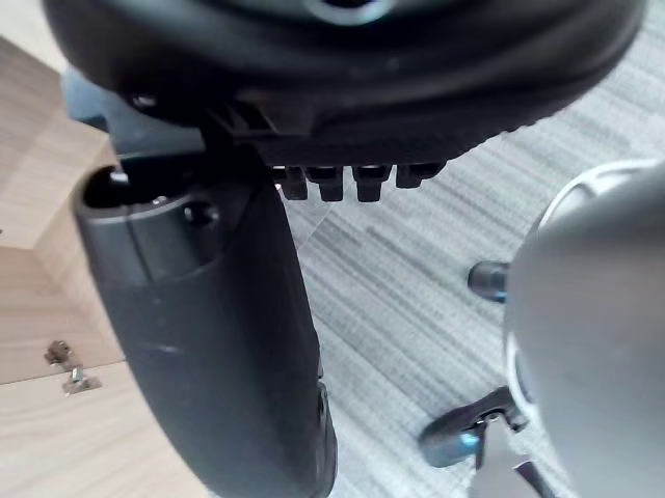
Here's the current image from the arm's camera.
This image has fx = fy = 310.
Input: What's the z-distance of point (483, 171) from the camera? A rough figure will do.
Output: It's about 0.58 meters away.
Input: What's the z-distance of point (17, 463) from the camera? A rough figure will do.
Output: It's about 0.36 meters away.
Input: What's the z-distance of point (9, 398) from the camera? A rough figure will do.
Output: It's about 0.41 meters away.
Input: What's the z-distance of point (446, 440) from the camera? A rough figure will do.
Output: It's about 0.50 meters away.
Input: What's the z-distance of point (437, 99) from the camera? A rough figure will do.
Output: It's about 0.05 meters away.
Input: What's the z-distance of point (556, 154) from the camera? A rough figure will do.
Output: It's about 0.56 meters away.
